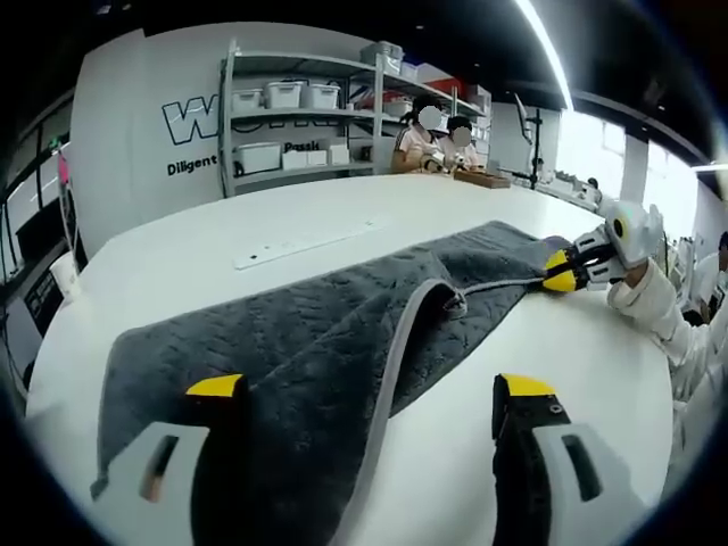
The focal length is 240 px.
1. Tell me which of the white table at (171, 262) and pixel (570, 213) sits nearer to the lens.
The white table at (171, 262) is closest.
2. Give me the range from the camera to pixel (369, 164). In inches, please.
Maybe 91.2 inches.
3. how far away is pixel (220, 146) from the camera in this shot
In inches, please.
70.8 inches or so.
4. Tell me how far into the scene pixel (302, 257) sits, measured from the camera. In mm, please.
I'd say 333 millimeters.
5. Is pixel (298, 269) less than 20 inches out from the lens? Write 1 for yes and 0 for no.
1
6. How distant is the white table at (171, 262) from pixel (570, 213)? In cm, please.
149.1 centimeters
